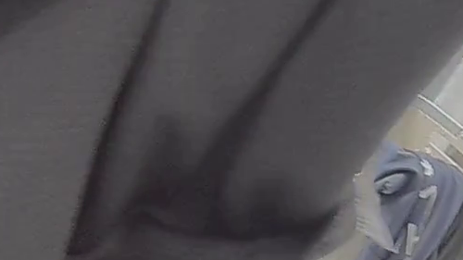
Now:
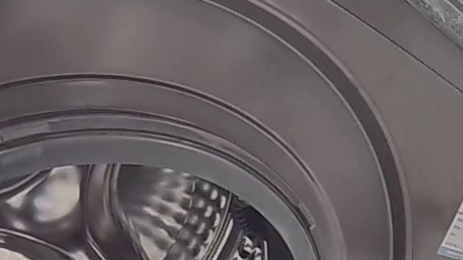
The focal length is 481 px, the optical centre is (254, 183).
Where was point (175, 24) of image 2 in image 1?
out of view
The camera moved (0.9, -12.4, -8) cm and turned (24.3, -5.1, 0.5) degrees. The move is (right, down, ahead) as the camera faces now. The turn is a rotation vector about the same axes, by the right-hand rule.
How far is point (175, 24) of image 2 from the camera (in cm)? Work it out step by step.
In image 1: out of view, so can't triangulate
Estimated depth: about 21.3 cm
